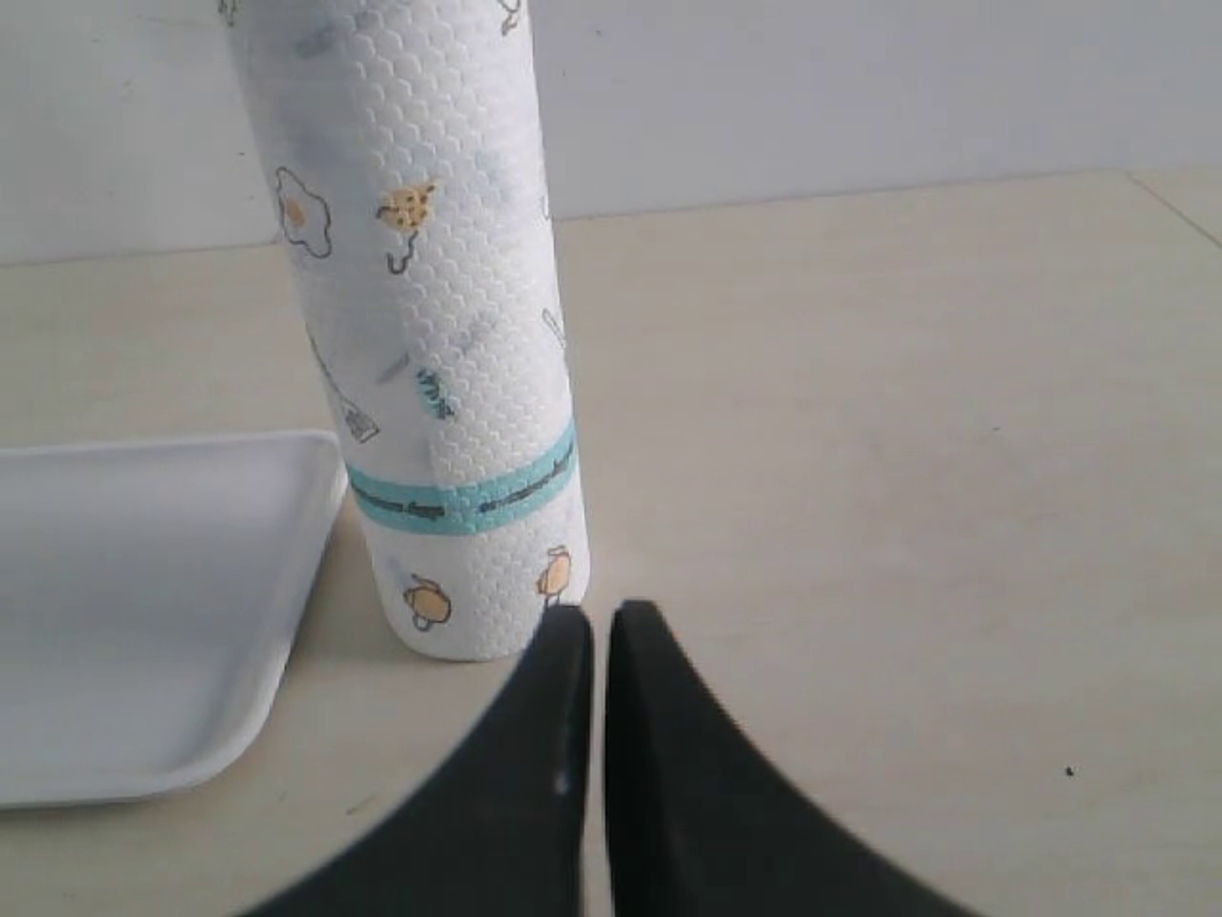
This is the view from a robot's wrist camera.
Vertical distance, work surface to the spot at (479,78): 8.0 in
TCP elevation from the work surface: 6.8 in
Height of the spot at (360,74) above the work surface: 8.3 in
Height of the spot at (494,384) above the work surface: 4.6 in
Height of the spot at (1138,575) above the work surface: 0.0 in
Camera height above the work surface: 10.6 in
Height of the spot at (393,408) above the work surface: 4.4 in
